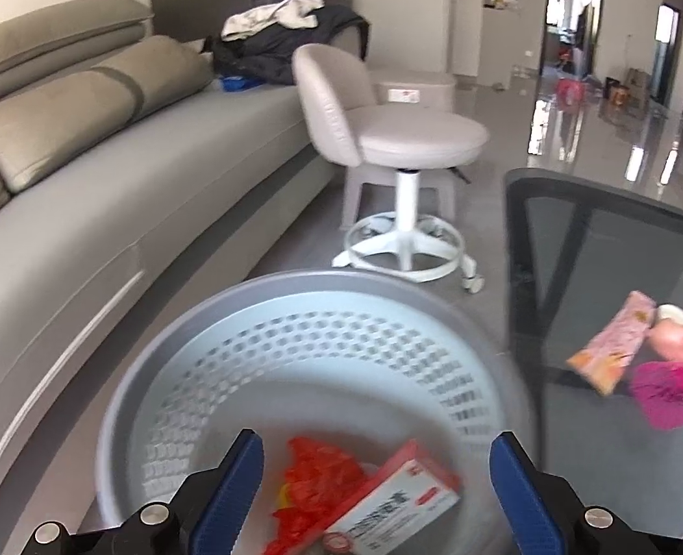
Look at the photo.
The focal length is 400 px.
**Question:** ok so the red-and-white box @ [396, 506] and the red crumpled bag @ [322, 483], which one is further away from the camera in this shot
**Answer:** Farther: the red crumpled bag

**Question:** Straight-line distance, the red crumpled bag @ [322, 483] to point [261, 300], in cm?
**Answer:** Around 17.2 cm.

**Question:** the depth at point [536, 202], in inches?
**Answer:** Depth: 18.2 in.

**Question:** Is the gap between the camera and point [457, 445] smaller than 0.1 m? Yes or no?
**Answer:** No

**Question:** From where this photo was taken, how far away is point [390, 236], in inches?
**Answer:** Approximately 36.2 in.

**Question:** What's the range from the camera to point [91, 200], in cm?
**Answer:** Point [91, 200] sits about 47.2 cm away.

